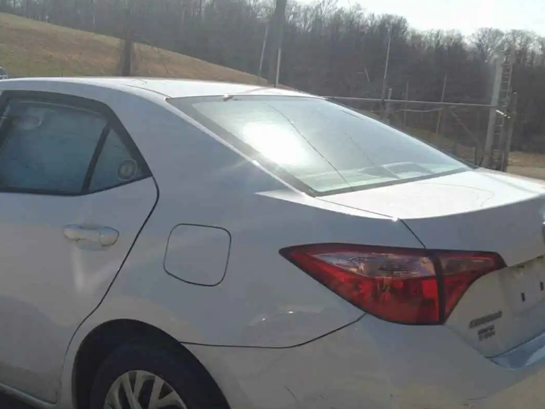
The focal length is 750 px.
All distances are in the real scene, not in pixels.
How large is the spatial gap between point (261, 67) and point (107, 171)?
3269 centimetres

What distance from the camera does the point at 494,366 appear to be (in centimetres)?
246

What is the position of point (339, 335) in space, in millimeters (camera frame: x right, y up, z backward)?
(201, -397, -2288)

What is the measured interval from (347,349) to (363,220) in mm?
407

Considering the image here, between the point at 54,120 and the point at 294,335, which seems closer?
the point at 294,335

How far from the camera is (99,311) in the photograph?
2.79 metres

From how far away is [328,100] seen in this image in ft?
12.9

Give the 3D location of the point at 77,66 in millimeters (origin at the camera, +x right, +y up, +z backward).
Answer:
(-13366, 9438, -51099)

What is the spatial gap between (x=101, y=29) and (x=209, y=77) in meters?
29.8

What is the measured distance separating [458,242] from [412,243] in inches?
6.9

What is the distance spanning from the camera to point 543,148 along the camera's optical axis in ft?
149

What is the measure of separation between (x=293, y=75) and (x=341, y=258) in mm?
45462

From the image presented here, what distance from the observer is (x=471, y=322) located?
2417mm

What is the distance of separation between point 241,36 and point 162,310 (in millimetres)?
66231

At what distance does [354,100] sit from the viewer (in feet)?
48.5

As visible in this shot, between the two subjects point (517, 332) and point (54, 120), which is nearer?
point (517, 332)

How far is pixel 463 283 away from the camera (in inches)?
94.1

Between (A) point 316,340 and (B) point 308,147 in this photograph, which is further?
(B) point 308,147

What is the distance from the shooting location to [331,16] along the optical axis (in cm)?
5923

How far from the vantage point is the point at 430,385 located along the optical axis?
89.4 inches

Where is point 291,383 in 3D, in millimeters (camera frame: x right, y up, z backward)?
(59, -566, -2359)
